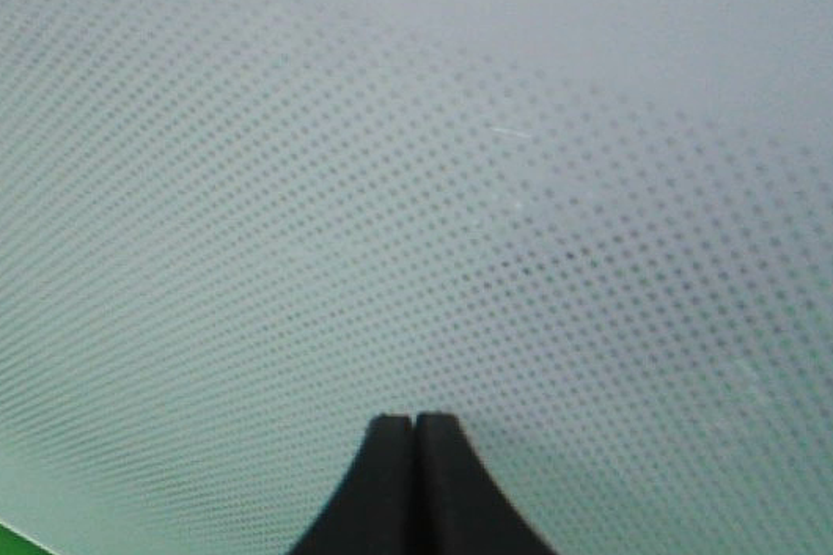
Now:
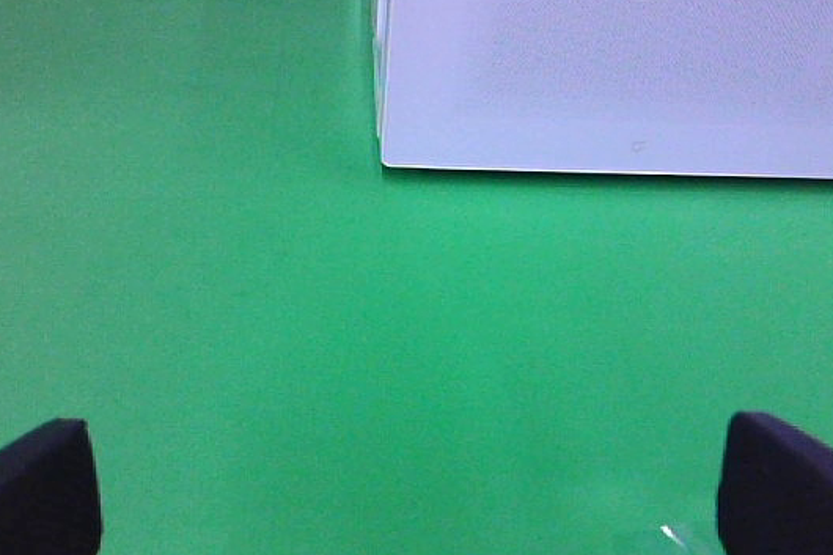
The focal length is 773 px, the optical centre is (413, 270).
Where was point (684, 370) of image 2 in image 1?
out of view
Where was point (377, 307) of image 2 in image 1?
out of view
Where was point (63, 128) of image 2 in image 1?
out of view
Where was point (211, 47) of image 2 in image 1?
out of view
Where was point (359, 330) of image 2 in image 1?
out of view
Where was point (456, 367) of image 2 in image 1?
out of view
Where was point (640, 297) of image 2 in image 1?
out of view
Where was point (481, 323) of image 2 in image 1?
out of view
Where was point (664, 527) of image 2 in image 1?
out of view
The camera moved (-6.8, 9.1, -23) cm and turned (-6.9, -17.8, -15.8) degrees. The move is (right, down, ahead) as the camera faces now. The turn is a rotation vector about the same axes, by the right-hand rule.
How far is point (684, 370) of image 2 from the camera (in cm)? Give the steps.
Match in image 1: out of view, so can't triangulate
Depth by eye ≈ 41.5 cm
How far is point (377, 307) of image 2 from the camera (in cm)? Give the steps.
Match in image 1: out of view, so can't triangulate
Depth by eye ≈ 43.3 cm
